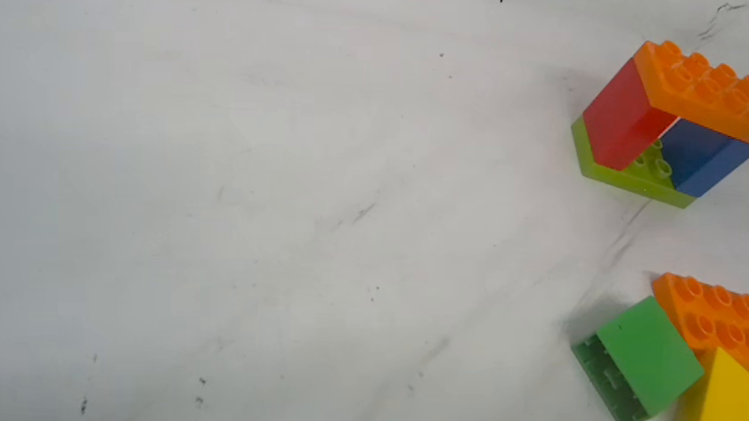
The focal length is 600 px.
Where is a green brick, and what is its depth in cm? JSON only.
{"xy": [640, 365], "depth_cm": 21.0}
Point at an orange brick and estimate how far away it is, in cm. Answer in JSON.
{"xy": [705, 94], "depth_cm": 24.9}
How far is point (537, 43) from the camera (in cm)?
33.9
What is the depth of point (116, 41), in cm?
22.0
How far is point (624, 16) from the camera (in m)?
0.406
